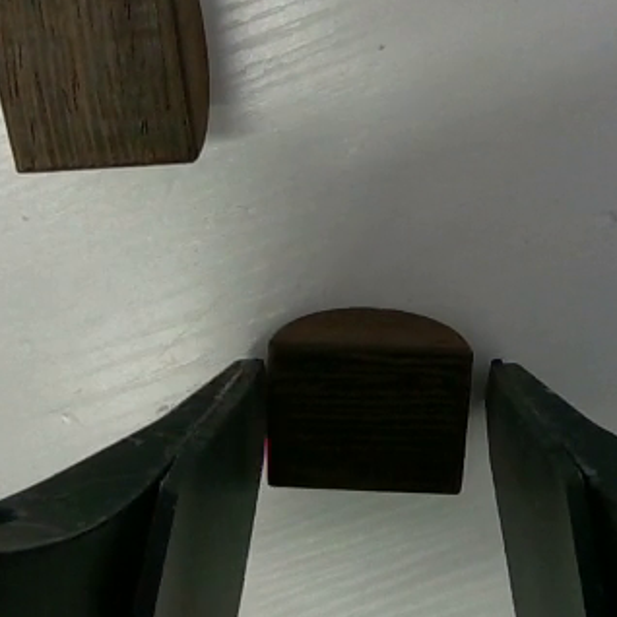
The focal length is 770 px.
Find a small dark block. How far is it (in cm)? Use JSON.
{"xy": [367, 402], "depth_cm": 13.2}
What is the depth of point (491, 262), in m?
0.142
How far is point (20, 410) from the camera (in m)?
0.154
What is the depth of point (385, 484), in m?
0.137
